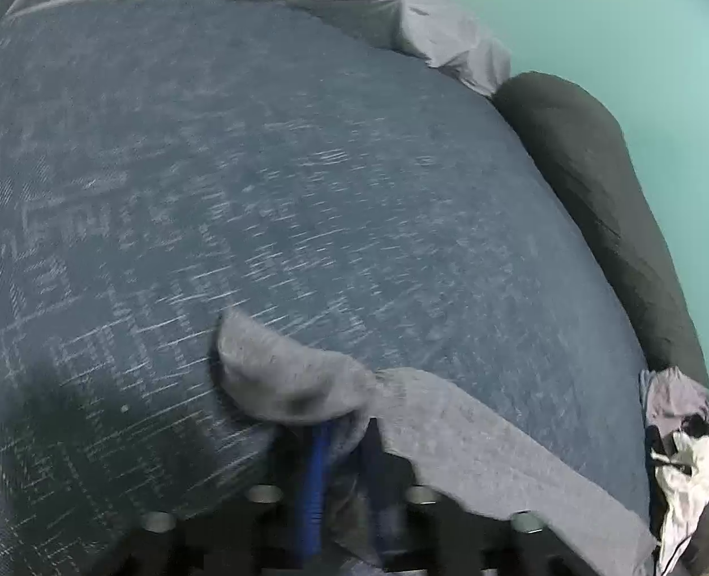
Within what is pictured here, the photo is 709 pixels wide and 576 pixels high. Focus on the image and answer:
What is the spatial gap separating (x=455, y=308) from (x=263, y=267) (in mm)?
127

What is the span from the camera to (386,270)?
0.191 meters

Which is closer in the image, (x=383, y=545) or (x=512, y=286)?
(x=383, y=545)

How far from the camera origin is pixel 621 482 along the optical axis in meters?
0.313

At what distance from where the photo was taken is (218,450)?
10.1 cm

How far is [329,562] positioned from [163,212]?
0.153 metres

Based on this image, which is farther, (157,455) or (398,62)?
(398,62)

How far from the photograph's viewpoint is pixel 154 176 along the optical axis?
0.422ft

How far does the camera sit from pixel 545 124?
62.9 cm

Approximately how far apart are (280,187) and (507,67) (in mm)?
837

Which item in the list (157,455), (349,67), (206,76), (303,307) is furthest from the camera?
(349,67)

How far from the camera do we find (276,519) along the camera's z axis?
0.065m

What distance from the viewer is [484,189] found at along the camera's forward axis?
0.349 m

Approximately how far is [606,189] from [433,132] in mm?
527

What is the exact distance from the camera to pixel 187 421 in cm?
10.0

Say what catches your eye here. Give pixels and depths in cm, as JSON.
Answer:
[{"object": "blue bedspread", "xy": [170, 203], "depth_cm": 12.9}]

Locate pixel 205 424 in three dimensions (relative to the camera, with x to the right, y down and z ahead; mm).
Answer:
(-50, 44, 103)

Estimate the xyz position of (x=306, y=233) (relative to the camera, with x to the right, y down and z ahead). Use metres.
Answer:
(-0.023, -0.026, 0.166)
